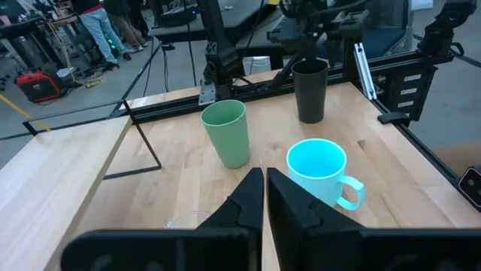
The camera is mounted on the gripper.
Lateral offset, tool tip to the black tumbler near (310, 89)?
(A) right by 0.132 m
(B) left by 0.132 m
A
